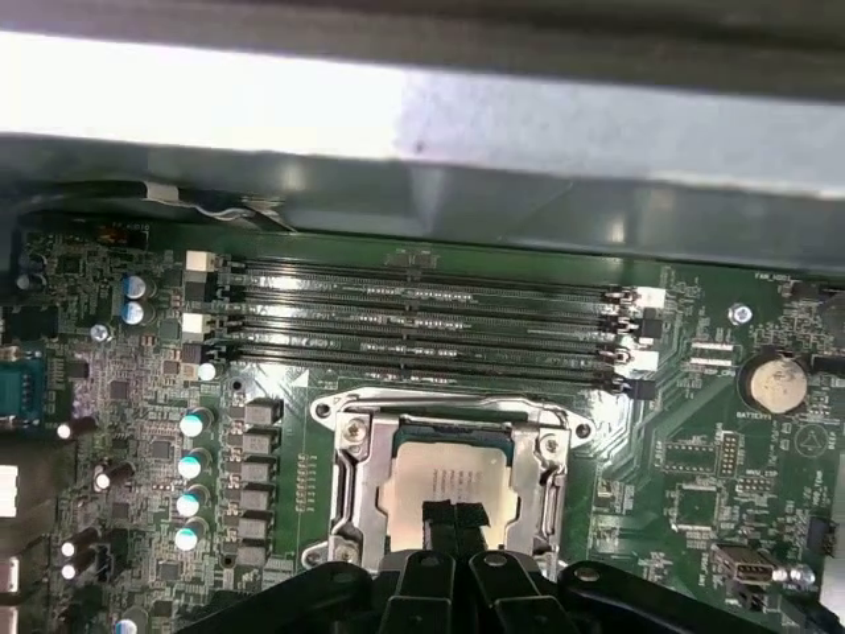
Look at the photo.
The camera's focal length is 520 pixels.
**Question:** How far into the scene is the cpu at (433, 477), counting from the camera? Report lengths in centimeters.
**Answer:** 18.5 cm

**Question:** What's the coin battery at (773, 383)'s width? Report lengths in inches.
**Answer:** 0.9 in

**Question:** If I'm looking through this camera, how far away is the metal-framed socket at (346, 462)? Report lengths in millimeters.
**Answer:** 188 mm

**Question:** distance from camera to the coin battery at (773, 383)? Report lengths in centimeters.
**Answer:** 18.5 cm

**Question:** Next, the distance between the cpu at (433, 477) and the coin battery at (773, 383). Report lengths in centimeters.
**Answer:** 12.6 cm

